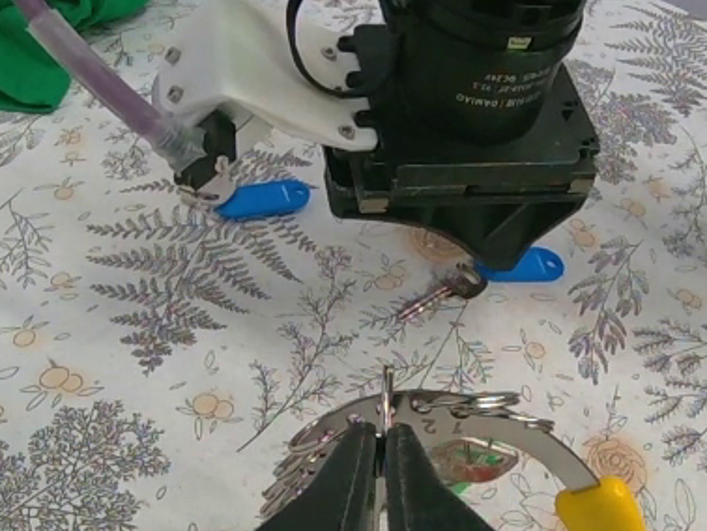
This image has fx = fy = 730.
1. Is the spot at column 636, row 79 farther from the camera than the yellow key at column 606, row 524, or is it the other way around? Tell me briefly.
That's the spot at column 636, row 79.
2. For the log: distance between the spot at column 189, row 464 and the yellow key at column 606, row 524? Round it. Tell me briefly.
My estimate is 17 cm.
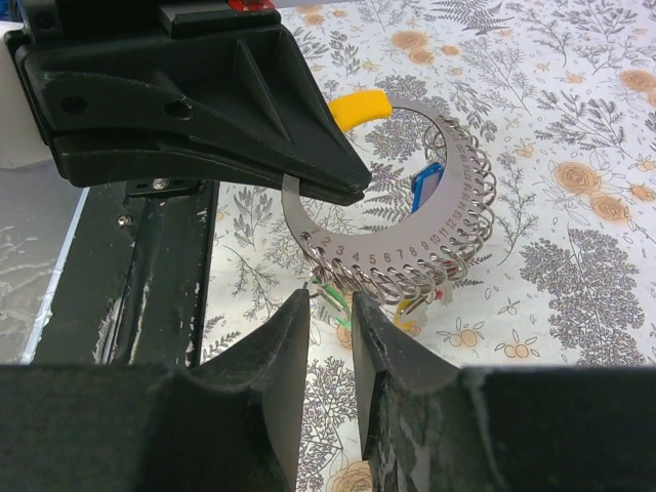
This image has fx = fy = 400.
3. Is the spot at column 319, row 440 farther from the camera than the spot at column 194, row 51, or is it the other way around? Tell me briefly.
That's the spot at column 319, row 440.
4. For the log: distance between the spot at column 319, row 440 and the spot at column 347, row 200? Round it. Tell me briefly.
My estimate is 17 cm.
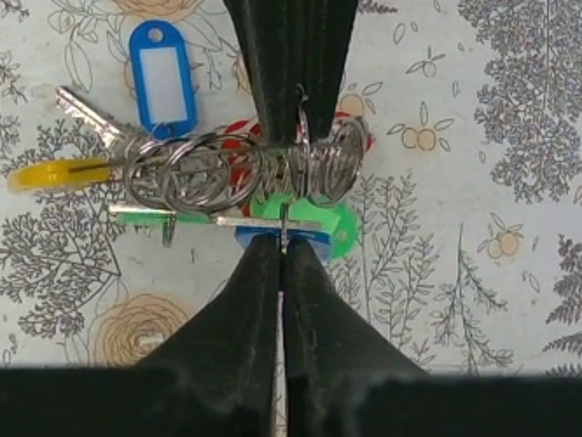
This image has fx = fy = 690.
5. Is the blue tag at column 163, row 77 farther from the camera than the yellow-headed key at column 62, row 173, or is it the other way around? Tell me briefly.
That's the blue tag.
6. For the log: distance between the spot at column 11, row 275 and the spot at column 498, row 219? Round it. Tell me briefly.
My estimate is 20 cm.
